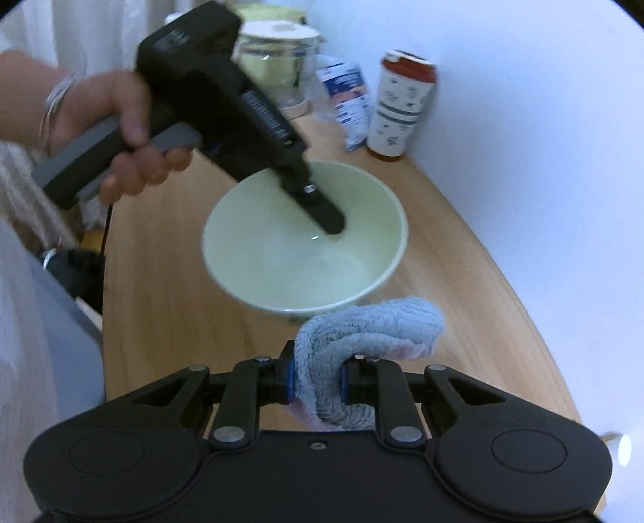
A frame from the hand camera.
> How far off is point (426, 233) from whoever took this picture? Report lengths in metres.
approximately 0.404 m
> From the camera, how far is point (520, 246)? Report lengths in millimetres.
approximately 359 mm
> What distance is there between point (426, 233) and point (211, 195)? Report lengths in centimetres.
approximately 29.5 cm
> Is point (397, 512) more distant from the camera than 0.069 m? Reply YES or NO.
NO
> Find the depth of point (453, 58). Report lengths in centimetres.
approximately 33.3 cm
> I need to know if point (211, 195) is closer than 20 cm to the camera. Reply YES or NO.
NO
